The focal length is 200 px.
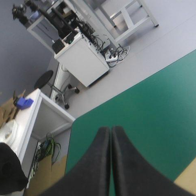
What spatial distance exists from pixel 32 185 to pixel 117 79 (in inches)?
56.09

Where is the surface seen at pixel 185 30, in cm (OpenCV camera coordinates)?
(96.2, -74.1, 214.6)

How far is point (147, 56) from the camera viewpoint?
92.33 inches

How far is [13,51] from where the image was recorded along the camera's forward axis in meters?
3.492

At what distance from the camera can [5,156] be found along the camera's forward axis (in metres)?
1.318

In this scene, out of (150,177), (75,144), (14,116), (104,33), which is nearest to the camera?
(150,177)

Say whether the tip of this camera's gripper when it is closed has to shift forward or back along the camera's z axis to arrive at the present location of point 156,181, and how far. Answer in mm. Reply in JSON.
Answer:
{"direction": "back", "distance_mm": 55}

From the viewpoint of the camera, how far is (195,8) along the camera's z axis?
228.4 cm

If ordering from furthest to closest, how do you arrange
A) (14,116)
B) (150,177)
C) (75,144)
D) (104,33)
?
1. (104,33)
2. (14,116)
3. (75,144)
4. (150,177)

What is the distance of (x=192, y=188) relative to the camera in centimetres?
37.7

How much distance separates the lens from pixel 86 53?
2.487m

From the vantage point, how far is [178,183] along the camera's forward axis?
0.398 metres

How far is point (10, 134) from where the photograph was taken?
1.670m

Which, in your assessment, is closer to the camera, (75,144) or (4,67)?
(75,144)

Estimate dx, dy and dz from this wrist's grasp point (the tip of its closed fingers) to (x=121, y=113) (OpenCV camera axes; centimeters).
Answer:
(6.8, 2.5, 52.4)

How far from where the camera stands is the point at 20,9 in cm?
283.6

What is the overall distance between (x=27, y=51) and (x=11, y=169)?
9.642 feet

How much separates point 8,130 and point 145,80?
146.6cm

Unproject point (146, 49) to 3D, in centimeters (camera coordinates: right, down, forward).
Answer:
(60.4, -60.5, 245.1)

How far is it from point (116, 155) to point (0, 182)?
1.309 meters

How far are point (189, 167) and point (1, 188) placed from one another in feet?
3.676

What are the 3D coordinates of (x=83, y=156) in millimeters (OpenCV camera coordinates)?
(-6, 24, 87)

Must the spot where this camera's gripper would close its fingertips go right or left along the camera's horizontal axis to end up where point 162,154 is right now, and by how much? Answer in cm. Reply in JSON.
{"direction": "right", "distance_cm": 13.7}

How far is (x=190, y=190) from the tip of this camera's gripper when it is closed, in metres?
0.336

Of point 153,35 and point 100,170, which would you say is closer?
point 100,170

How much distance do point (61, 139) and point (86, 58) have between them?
102.2 cm
